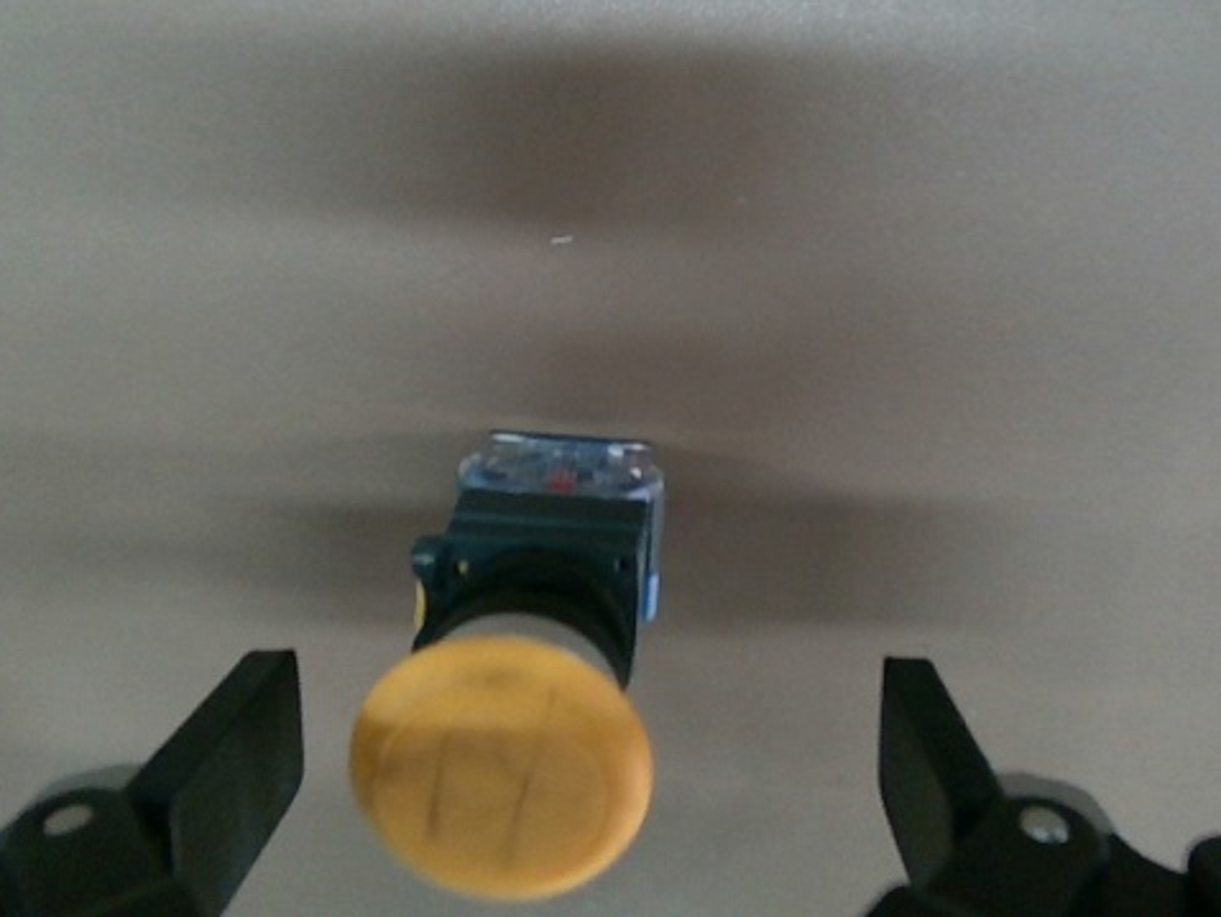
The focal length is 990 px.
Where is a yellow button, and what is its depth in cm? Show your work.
Location: (501, 759)
Endpoints: (351, 767), (652, 767)
Size in the image = 652 - 351 = 301 px
Physical size ≈ 3.8 cm
Distance = focal length · physical size / size in the image = 990 · 3.8 / 301 = 12.5 cm
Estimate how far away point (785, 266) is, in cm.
18.2
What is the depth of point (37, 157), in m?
0.176
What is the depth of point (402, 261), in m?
0.182
